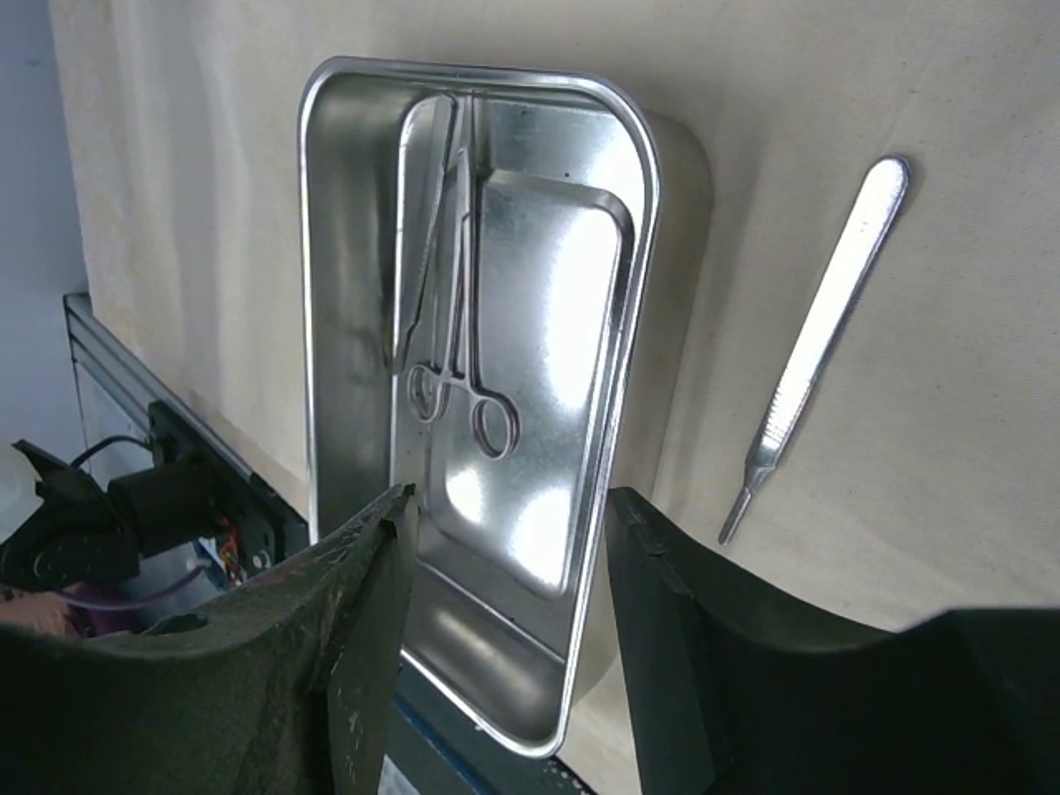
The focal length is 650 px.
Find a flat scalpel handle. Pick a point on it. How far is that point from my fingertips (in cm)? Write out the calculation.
Where the fingertips would meet: pixel (513, 491), depth: about 14.9 cm
Flat scalpel handle: pixel (820, 342), depth: about 17.9 cm
Ahead = object depth - fingertip depth = 17.9 - 14.9 = 3.0 cm
Right of the fingertips: about 8.4 cm
Down from the fingertips: about -3.7 cm
Distance = sqrt(ahead^2 + right^2 + down^2) = sqrt(3.0^2 + 8.4^2 + (-3.7)^2) = 9.7 cm
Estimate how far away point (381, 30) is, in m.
0.259
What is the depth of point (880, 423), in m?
0.174
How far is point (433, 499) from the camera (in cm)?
31.7
